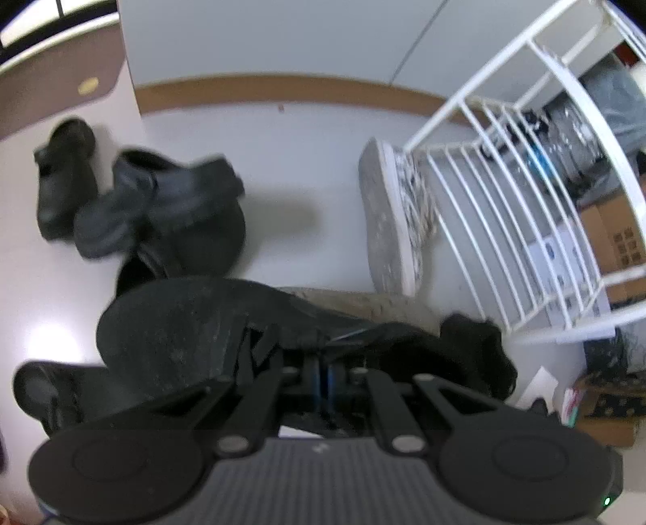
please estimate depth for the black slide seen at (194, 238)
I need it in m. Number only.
0.340
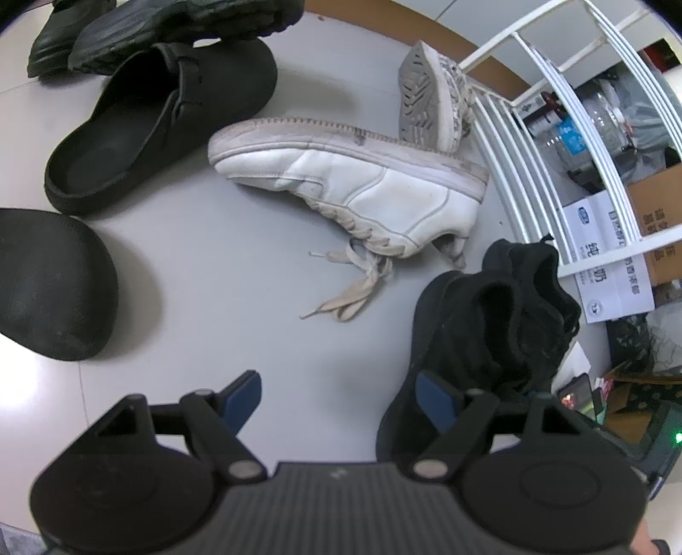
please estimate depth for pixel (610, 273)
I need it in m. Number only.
0.529
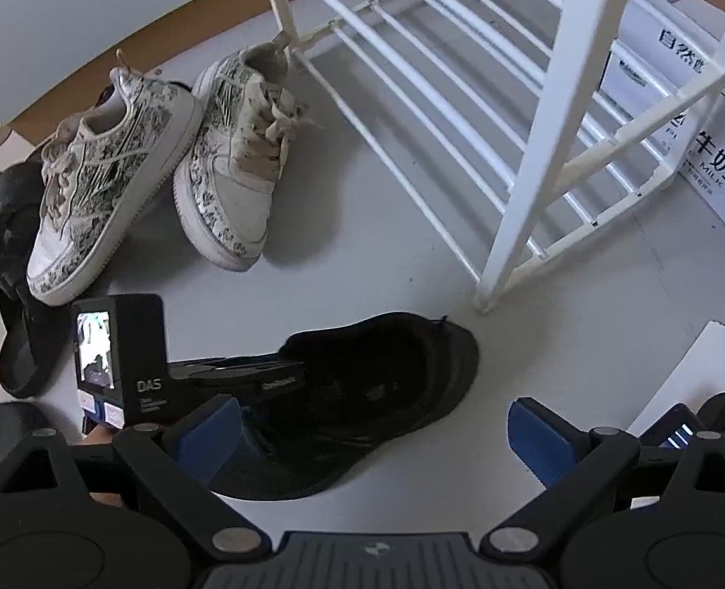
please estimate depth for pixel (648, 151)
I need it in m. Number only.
0.463
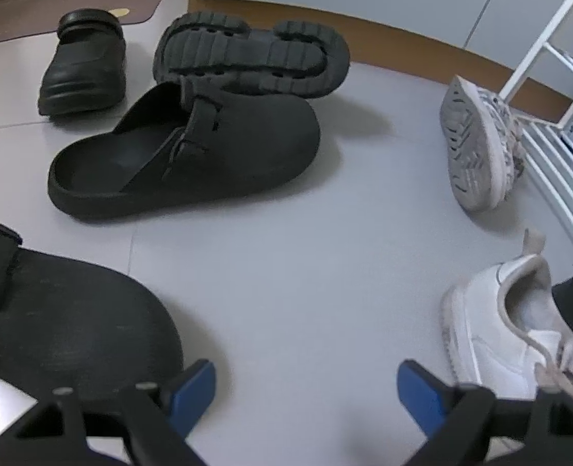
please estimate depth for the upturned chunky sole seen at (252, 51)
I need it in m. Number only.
0.434
